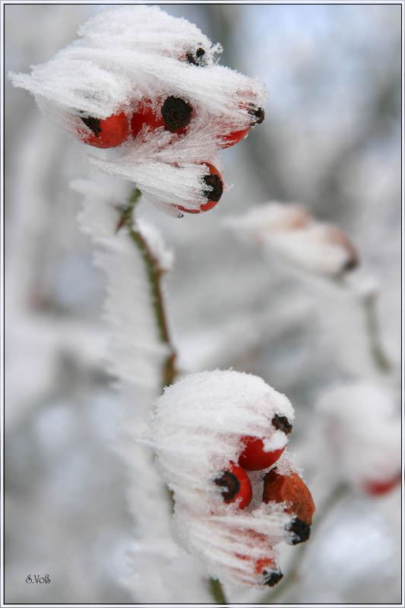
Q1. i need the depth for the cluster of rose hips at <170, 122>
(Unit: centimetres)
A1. Maybe 12.6 cm.

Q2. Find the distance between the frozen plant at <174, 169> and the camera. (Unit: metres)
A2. About 0.128 m from the camera.

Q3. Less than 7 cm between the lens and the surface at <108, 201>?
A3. no

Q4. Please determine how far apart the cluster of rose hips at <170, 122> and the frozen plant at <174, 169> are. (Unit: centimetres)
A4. Around 0.8 cm, point to point.

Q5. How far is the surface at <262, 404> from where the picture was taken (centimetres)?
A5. It's roughly 12.6 cm from the lens.

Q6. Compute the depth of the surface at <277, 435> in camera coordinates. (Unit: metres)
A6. Estimated at 0.124 m.

